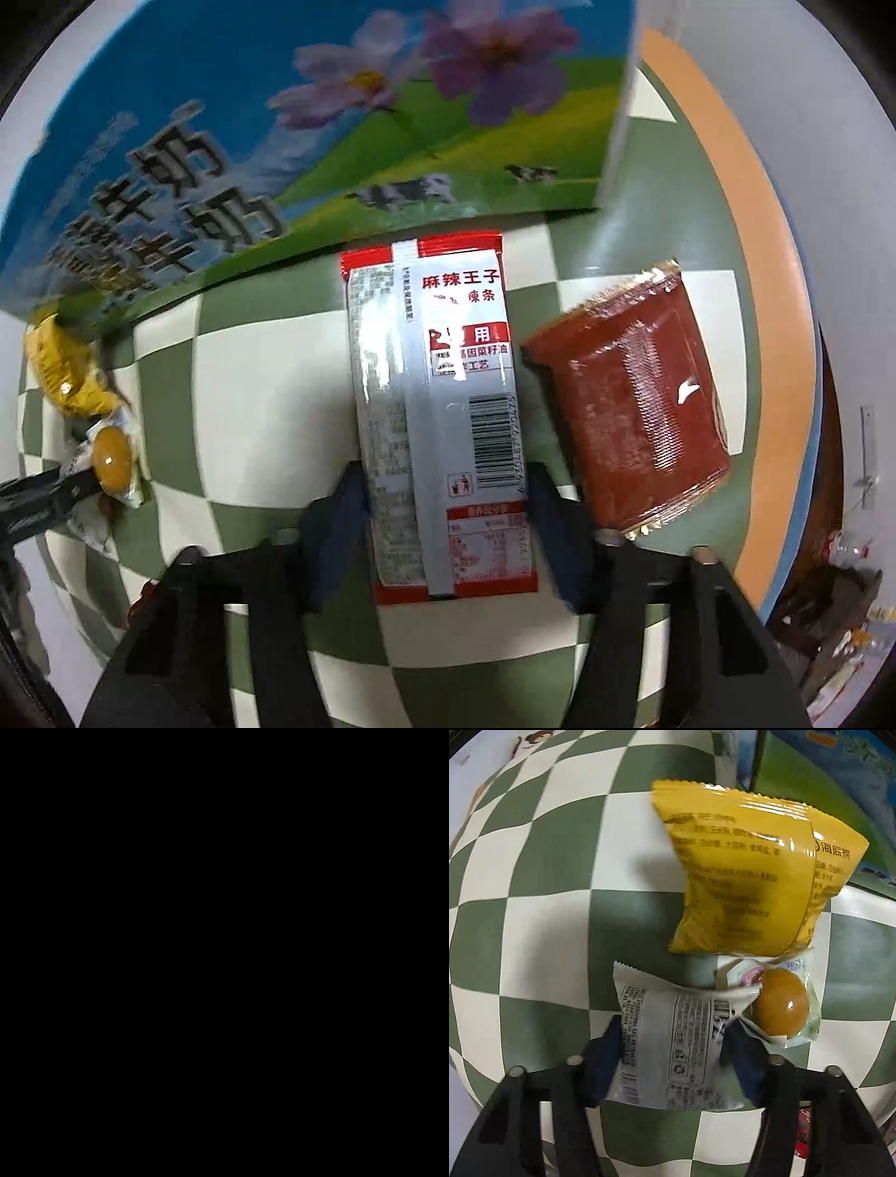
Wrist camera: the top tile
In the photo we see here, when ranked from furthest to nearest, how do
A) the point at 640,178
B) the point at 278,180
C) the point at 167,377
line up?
1. the point at 167,377
2. the point at 640,178
3. the point at 278,180

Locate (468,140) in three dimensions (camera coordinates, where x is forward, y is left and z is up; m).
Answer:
(0.079, -0.006, 0.066)

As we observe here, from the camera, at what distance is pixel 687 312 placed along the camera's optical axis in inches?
3.84

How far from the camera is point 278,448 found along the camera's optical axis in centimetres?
11.4

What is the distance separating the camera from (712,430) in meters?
0.09

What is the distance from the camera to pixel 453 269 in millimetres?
108

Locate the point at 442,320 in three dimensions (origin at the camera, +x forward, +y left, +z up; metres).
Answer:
(0.107, 0.001, 0.018)

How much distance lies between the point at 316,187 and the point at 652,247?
0.382ft

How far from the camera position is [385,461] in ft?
0.35

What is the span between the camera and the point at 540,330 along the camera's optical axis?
0.11m

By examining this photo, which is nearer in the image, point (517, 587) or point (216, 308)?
point (517, 587)

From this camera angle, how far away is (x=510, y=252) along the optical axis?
0.11 meters

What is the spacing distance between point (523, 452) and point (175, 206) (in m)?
0.14

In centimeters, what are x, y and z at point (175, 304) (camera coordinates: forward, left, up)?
(12.9, 13.4, 3.7)

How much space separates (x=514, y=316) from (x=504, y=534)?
70mm

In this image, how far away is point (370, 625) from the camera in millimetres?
108

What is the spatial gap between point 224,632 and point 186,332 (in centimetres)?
12.8

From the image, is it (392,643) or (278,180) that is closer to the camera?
(278,180)

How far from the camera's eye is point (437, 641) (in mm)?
105

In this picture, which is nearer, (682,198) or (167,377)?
(682,198)

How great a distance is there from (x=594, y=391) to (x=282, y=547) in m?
0.10

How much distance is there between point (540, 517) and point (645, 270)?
0.292 ft

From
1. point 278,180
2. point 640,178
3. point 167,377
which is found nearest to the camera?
point 278,180

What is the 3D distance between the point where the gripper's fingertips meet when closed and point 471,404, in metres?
0.04

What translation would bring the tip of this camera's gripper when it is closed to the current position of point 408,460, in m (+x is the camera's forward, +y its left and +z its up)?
(-0.024, 0.013, 0.011)

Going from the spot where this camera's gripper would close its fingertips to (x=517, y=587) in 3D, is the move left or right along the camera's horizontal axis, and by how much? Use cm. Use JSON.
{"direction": "right", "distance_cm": 2.3}

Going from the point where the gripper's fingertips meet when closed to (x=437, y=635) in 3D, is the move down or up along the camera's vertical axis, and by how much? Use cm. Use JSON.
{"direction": "down", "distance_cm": 6.1}
